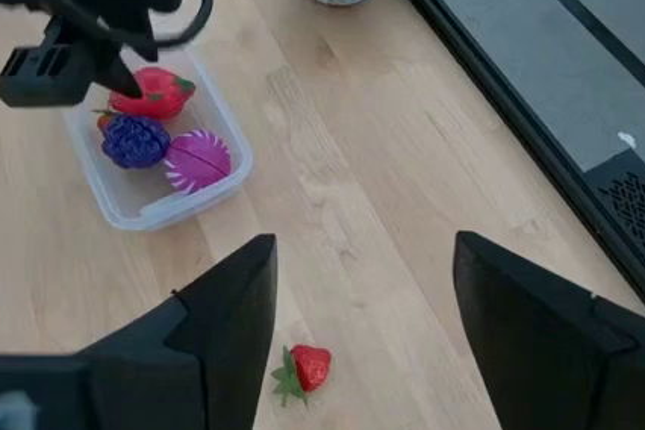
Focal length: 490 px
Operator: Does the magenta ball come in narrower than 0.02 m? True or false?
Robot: False
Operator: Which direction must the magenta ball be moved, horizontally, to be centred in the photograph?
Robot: Right
